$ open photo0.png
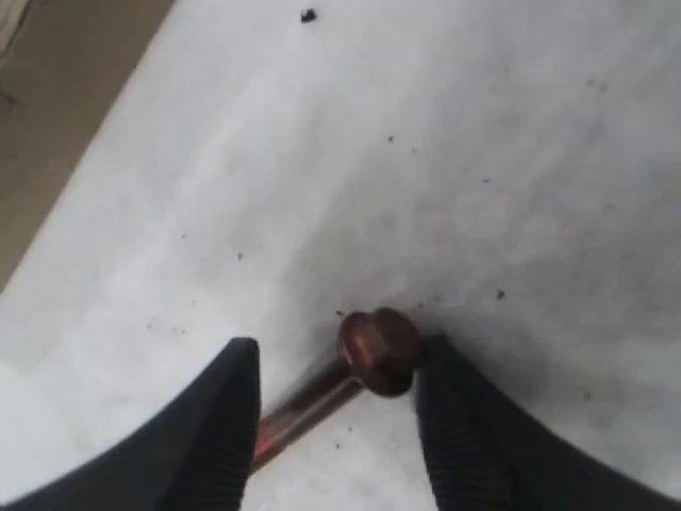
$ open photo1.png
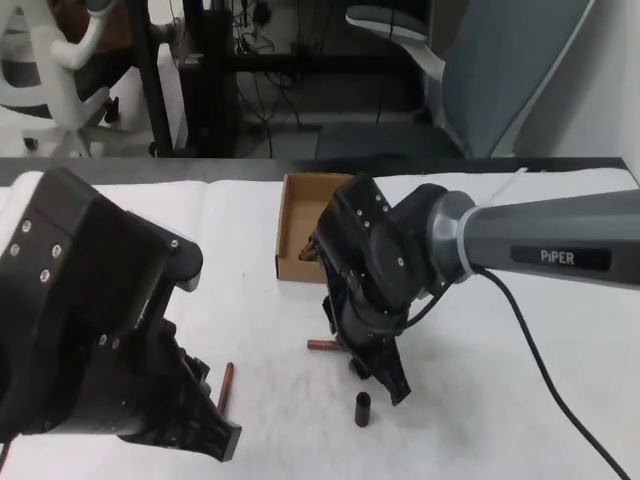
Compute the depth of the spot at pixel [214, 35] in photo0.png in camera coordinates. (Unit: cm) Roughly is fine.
13 cm
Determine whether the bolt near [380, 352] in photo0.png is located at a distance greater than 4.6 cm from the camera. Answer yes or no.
yes
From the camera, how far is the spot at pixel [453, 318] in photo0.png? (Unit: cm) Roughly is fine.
12 cm
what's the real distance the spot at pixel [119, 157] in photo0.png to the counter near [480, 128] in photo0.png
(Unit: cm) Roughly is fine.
10 cm
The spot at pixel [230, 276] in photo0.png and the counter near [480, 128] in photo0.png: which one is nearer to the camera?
the counter near [480, 128] in photo0.png
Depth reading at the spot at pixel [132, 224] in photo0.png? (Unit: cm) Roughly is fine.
15 cm
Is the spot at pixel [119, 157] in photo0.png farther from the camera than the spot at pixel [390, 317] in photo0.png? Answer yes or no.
yes
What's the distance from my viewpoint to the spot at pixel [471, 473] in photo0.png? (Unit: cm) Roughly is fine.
8 cm
